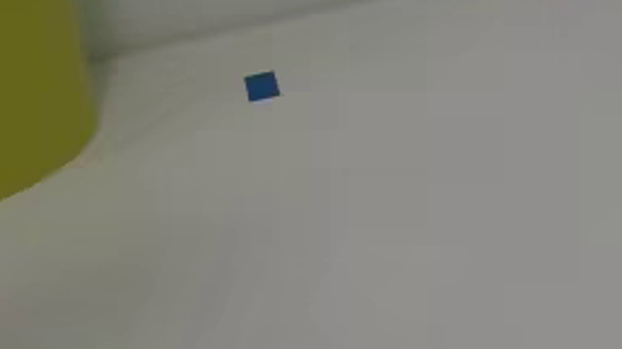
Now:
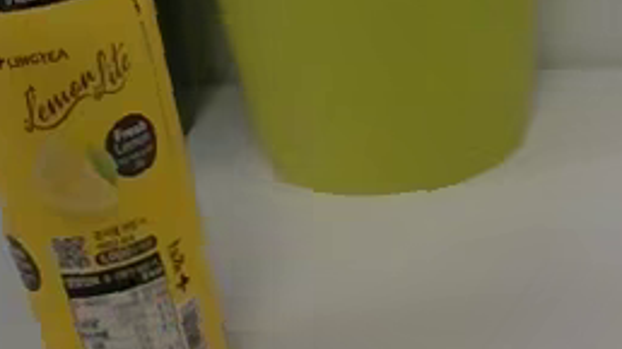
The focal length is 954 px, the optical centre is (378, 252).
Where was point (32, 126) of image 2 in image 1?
out of view
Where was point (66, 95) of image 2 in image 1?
out of view
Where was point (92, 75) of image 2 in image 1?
out of view
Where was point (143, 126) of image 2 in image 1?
out of view
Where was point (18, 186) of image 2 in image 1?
out of view
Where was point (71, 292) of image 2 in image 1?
out of view
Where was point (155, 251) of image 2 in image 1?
out of view
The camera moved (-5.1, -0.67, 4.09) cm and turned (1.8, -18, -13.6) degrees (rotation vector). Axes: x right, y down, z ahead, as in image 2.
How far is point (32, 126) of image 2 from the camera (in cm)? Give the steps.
In image 1: out of view, so can't triangulate
Estimated depth ≈ 27.3 cm
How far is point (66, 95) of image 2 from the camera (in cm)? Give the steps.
In image 1: out of view, so can't triangulate
Estimated depth ≈ 27.1 cm
